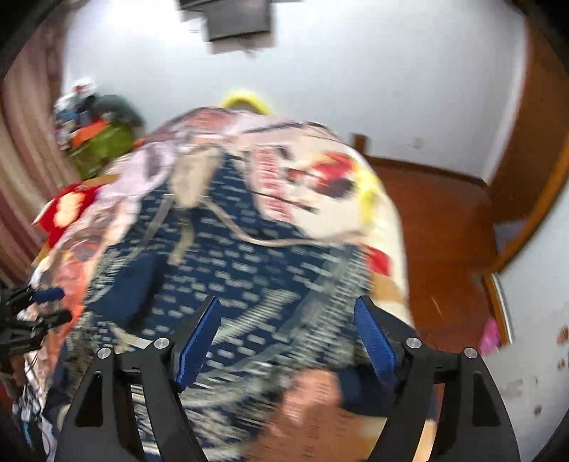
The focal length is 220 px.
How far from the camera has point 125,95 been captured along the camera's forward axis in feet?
3.58

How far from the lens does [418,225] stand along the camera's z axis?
1131 millimetres

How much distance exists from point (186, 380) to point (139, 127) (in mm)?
2016

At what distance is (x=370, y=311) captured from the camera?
0.298 feet

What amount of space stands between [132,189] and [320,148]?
56.3cm

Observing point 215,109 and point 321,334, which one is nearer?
point 321,334

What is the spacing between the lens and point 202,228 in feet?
1.10

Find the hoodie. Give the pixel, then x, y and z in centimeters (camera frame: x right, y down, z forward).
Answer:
(248, 269), at (-5.2, 4.1, 29.8)

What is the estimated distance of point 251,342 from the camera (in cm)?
22.9

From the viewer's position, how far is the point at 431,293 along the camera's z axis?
0.85 metres

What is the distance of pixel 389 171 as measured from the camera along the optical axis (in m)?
1.49

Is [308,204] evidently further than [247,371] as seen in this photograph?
Yes

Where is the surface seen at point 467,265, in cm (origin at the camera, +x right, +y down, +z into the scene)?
(102.2, 14.5, 92.1)

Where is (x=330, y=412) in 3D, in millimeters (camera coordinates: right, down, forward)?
(43, 171, 163)

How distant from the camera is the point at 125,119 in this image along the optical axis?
1.17m

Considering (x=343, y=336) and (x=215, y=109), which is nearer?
(x=343, y=336)

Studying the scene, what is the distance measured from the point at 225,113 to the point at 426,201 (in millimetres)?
1338

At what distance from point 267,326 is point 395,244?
348 millimetres
